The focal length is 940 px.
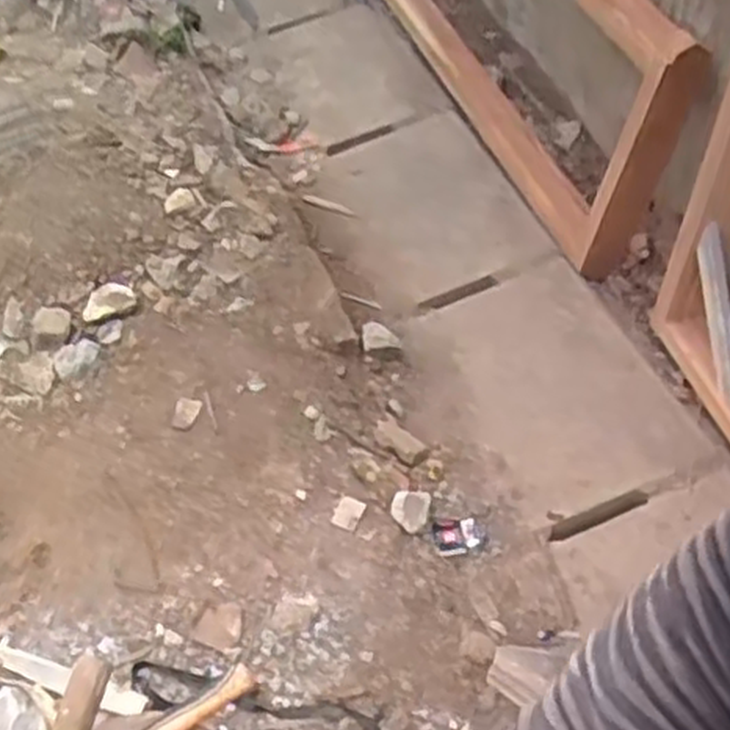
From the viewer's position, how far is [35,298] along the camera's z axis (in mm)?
1952

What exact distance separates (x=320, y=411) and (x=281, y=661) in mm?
511

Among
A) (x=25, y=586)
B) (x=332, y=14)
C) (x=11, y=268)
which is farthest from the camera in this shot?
(x=332, y=14)

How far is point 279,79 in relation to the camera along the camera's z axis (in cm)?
255.1

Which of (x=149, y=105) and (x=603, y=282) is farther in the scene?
(x=149, y=105)

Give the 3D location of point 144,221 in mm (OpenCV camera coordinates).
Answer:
(-473, -307, 2029)

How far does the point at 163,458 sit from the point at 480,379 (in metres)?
0.66

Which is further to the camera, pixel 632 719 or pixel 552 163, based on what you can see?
pixel 552 163

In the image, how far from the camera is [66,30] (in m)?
2.59

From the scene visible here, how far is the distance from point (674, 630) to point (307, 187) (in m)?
2.02

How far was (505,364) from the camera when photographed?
1946 mm

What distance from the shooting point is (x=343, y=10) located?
275.6 centimetres

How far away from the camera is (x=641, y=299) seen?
2.08 meters

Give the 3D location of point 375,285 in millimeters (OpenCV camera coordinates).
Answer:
(23, -177, 2126)

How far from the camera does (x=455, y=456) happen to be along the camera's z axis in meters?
1.82

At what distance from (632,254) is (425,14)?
0.97m

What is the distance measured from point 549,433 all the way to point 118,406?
2.749ft

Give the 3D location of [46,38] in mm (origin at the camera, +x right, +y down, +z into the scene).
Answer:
(-862, -880, 2580)

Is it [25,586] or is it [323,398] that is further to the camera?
[323,398]

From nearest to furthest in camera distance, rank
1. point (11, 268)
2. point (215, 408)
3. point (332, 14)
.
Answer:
1. point (215, 408)
2. point (11, 268)
3. point (332, 14)

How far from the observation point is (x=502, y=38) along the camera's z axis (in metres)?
2.75

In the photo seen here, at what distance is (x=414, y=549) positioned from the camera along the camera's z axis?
5.452ft

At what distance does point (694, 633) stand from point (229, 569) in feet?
4.16
